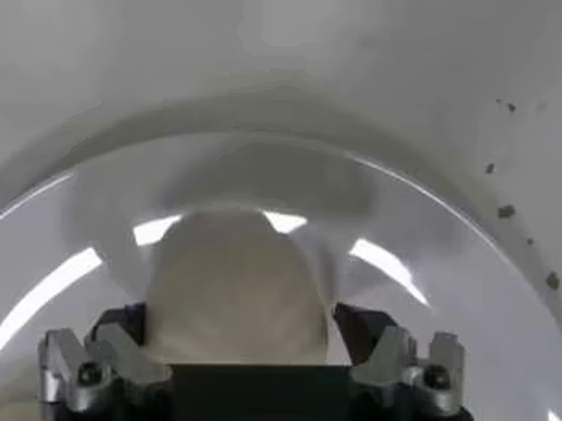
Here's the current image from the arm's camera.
Query: Estimate the distance between the camera and the plate located at (455, 255). (in mm) Tell me briefly.
Result: About 242 millimeters from the camera.
Query: what's the gap in depth from the point at (226, 402) to the point at (309, 103)
(in mm) Tell me briefly.
Result: 102 millimeters.
Query: What's the range from the camera to the point at (474, 290) in mm? Tell me briefly.
Result: Estimated at 245 millimeters.
Query: How much distance separates the camera from the point at (338, 164) in mm? Tell me briefly.
Result: Depth: 233 millimeters.
Query: How far does the camera sit from the point at (269, 408) in mm? Answer in a sentence.
Result: The depth is 148 millimeters.
Query: Where along the depth axis is the point at (168, 18), counting from the camera in mm? Answer in a sentence.
Result: The depth is 238 millimeters.
Query: Checking: how far is the point at (442, 242) from my camera right now in mm? Answer in a sentence.
Result: It's roughly 241 millimeters from the lens.
